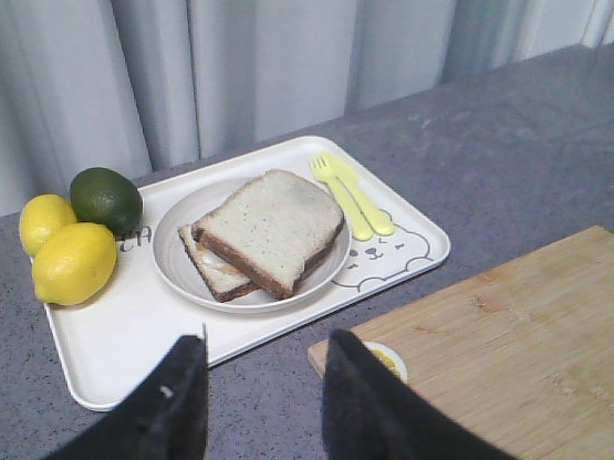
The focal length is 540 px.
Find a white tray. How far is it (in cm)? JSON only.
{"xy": [113, 337], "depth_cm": 47.8}
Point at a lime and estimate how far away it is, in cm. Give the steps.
Position in the image: (106, 198)
Opposite edges: (71, 184), (140, 214)
Apparent size = √((140 − 71)² + (214 − 184)²) = 75 px
True size ≈ 7.5 cm
Depth = focal length × true size ÷ apparent size = 540 × 7.5 ÷ 75 = 54.0 cm
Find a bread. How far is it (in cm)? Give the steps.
Position in the image: (278, 226)
Opposite edges: (231, 195), (322, 260)
Apparent size = √((322 − 231)² + (260 − 195)²) = 112 px
True size ≈ 10.7 cm
Depth = focal length × true size ÷ apparent size = 540 × 10.7 ÷ 112 = 51.6 cm
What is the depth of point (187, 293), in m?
0.491
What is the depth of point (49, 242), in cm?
48.9
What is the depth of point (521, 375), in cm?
41.7
